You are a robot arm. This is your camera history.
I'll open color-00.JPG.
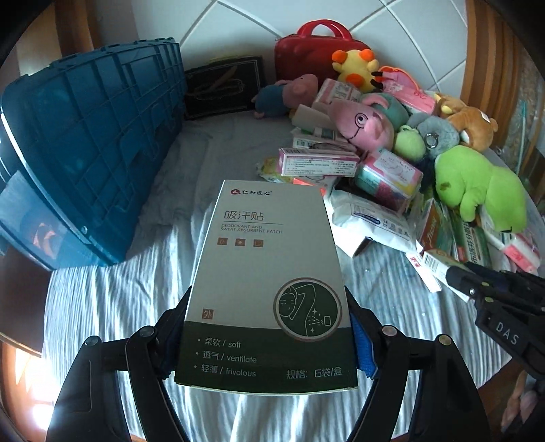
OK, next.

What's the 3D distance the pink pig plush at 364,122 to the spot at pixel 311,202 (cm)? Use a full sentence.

The pink pig plush at 364,122 and the spot at pixel 311,202 sit about 22.6 centimeters from each other.

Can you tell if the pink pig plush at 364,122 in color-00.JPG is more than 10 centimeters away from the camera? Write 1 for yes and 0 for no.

1

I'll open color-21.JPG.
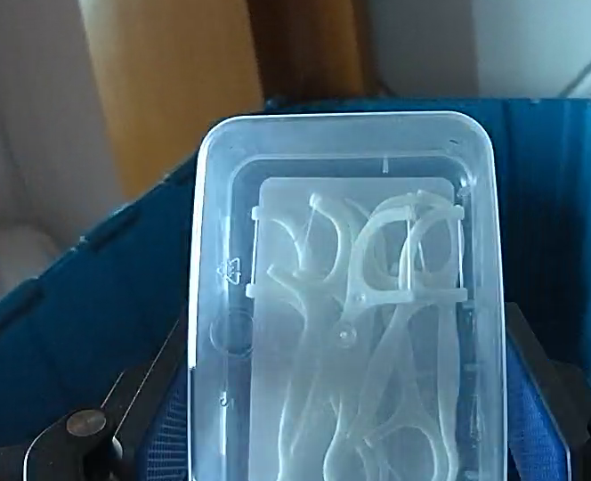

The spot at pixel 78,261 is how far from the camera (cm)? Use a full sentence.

The scene depth at the spot at pixel 78,261 is 39.6 centimeters.

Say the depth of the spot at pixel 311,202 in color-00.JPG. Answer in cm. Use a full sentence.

Looking through the camera, the spot at pixel 311,202 in color-00.JPG is about 14.8 centimeters away.

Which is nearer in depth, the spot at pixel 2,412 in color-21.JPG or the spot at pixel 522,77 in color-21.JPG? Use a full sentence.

Out of the spot at pixel 2,412 in color-21.JPG and the spot at pixel 522,77 in color-21.JPG, closest to the camera is the spot at pixel 2,412 in color-21.JPG.

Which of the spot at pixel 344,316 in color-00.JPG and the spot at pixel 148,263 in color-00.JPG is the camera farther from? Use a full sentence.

Of the spot at pixel 344,316 in color-00.JPG and the spot at pixel 148,263 in color-00.JPG, the camera is farther from the spot at pixel 148,263 in color-00.JPG.

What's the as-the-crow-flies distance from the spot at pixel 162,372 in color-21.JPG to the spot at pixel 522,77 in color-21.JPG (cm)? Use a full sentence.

A string stretched from the spot at pixel 162,372 in color-21.JPG to the spot at pixel 522,77 in color-21.JPG would measure 71.3 centimeters.

